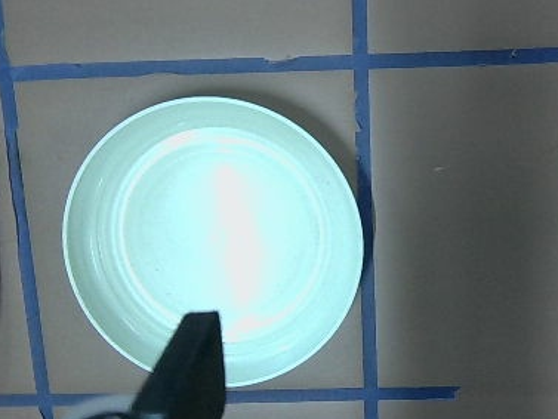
### Looking at this frame, how far are the fingertips from the plate at [207, 205]?
Options: 11.6 centimeters | 19.6 centimeters | 33.2 centimeters | 6.9 centimeters
33.2 centimeters

